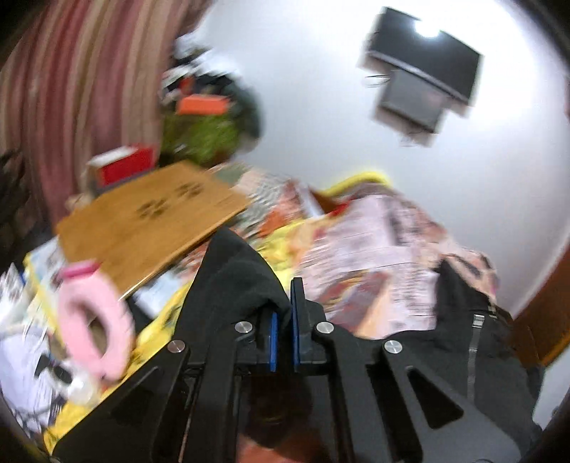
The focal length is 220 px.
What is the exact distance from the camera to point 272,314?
0.305ft

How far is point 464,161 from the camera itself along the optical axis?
0.997 m

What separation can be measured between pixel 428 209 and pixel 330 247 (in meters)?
1.140

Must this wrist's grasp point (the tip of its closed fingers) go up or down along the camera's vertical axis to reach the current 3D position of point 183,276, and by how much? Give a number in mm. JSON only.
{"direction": "down", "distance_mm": 64}

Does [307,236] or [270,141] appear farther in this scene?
[270,141]

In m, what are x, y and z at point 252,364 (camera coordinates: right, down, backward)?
(-0.011, 0.047, -0.066)

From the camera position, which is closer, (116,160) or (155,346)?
(155,346)

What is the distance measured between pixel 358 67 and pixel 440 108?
1.829 feet

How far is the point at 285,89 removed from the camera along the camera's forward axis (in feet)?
4.077

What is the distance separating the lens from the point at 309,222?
62.2 centimetres

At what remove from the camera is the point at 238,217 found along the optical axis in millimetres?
709

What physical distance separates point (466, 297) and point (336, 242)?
0.369 m

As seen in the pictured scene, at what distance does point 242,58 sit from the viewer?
3.961 feet

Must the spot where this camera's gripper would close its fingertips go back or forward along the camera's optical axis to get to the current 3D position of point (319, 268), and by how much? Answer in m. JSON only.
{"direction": "forward", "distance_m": 0.362}

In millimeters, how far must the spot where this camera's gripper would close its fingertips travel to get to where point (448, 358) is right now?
410

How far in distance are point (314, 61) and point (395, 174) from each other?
91.0 centimetres

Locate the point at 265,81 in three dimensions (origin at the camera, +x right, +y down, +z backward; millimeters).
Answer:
(-127, -1026, -1254)

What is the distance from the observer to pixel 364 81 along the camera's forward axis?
3.434ft

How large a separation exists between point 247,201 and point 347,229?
0.308m

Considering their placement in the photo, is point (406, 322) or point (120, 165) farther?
point (120, 165)

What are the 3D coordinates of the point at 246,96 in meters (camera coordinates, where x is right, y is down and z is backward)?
(-0.225, -0.808, -1.131)

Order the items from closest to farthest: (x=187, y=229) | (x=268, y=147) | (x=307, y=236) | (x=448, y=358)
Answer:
(x=448, y=358) < (x=187, y=229) < (x=307, y=236) < (x=268, y=147)

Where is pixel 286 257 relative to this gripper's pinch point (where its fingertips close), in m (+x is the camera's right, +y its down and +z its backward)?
(0.007, 0.025, -0.348)

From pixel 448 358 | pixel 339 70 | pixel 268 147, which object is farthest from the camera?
pixel 268 147

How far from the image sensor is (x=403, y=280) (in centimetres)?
47.8

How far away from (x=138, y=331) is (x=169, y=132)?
1.282 metres

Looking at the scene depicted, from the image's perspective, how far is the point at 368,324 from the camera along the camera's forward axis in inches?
15.78
